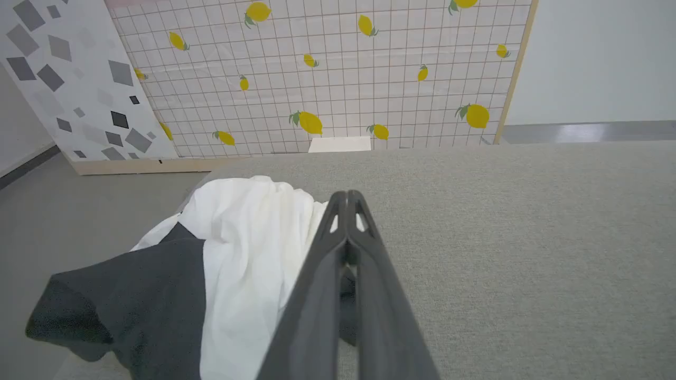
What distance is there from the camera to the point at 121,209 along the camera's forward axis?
3.216 feet

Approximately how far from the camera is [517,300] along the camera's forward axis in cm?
20.9

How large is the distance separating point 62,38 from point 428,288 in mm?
1276

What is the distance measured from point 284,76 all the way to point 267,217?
2.417 ft

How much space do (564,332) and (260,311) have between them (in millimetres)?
225

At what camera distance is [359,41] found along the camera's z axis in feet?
2.571

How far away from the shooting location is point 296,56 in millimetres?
818

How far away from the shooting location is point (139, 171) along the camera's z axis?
3.717ft

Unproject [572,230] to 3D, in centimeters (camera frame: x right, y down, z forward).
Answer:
(24.4, 5.2, 25.9)

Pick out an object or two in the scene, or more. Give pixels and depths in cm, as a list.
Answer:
- garment (247, 248): 20.2 cm

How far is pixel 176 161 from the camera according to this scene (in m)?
1.093

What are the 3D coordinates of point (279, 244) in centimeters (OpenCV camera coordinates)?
(-4.5, 5.1, 20.8)

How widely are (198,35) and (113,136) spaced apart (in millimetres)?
594

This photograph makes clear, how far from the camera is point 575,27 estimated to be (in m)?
0.860

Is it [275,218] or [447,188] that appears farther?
[447,188]

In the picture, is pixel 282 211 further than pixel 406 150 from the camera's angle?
No

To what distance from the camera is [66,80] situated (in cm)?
89.0
